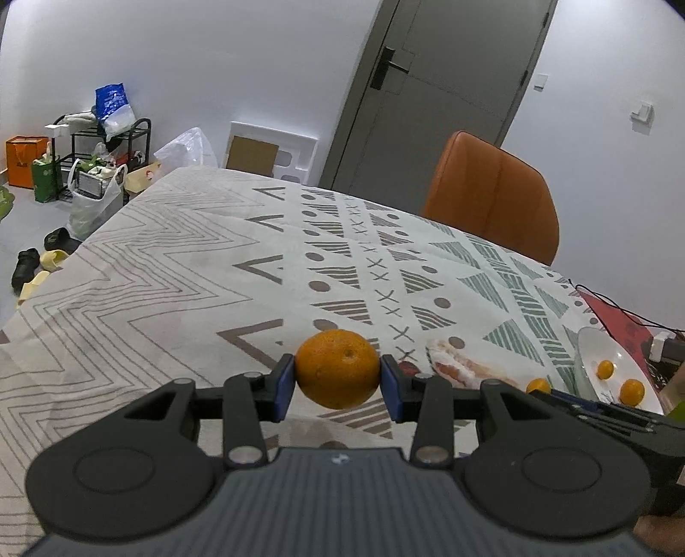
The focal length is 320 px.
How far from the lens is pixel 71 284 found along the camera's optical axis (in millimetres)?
171

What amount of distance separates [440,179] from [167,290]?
1.833 ft

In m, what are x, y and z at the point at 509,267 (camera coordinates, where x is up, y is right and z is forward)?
(0.028, 0.258, 0.436)

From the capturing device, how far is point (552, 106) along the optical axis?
1051 millimetres

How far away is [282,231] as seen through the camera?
31.0 centimetres

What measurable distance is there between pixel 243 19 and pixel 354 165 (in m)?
0.94

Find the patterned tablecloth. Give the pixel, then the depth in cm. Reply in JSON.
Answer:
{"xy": [171, 274], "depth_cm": 21.6}

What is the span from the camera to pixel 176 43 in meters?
1.04

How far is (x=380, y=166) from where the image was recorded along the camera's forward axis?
1.53 metres

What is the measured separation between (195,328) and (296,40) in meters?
1.48

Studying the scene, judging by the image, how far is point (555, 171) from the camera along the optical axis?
1.05 m

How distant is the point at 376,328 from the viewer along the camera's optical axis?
0.23 meters

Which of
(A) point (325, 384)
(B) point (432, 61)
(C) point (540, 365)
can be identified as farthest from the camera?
(B) point (432, 61)

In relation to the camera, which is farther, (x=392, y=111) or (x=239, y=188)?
(x=392, y=111)

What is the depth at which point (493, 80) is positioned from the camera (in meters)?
1.23

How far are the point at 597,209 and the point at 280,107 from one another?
1418 mm

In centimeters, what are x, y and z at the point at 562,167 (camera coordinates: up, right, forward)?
(49.2, 92.4, 101.3)

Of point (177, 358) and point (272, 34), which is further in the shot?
point (272, 34)

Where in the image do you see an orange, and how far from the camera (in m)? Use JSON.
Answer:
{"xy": [337, 369], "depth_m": 0.124}
